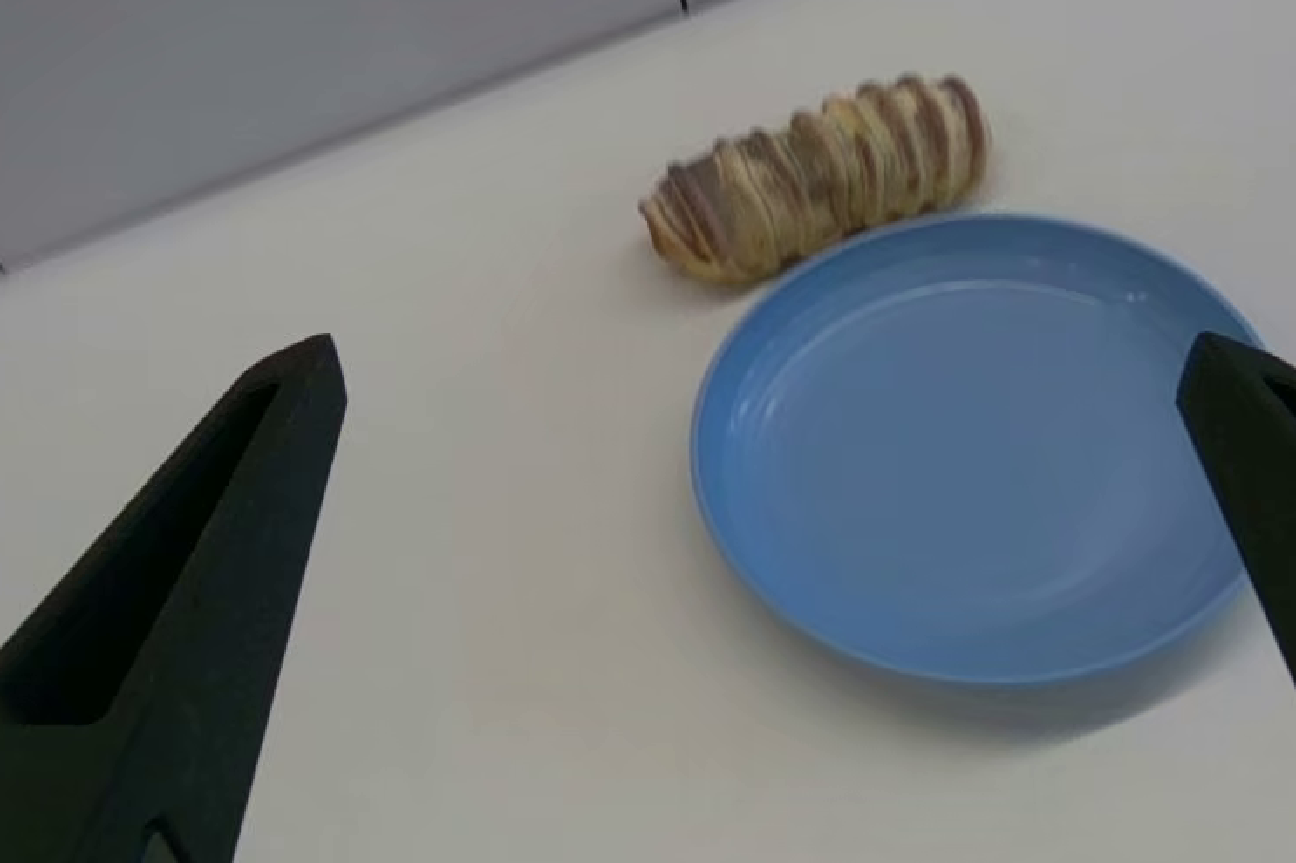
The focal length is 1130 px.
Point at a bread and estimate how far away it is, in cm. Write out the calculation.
Location: (817, 178)
Opposite edges: (652, 246), (985, 115)
Size in the image = √((985 − 652)² + (246 − 115)²) = 358 px
Physical size ≈ 15.1 cm
Depth = focal length × physical size / size in the image = 1130 × 15.1 / 358 = 47.7 cm
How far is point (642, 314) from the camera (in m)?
0.494
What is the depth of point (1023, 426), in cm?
40.7
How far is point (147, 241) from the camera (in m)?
0.611
